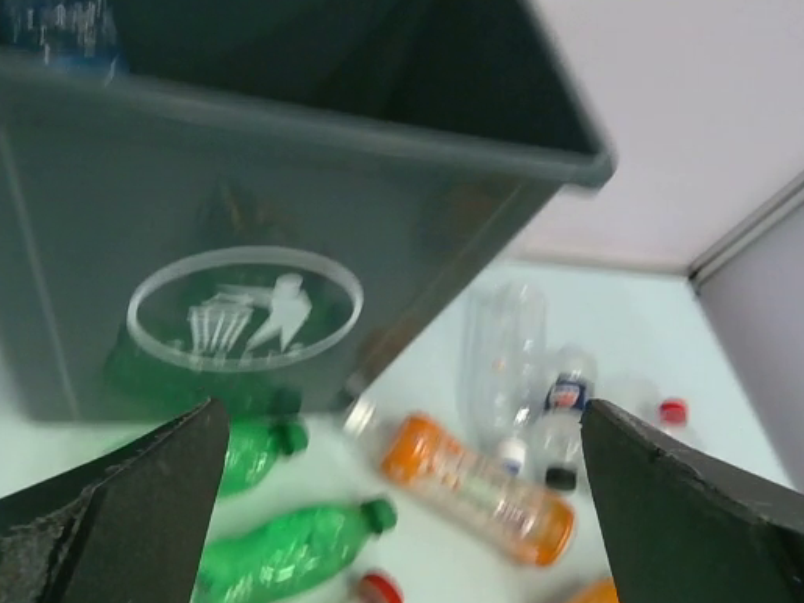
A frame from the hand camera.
1. If this photo were printed on thin paper and held up to a light, would the long orange bottle at (514, 511) look to the left or right of the green bottle at (256, 569) when seen from the front?
(A) left
(B) right
B
2. As the wrist camera sees it, which direction, right or left, brings the gripper toward contact with the green bottle at (256, 569)?
(A) right
(B) left
B
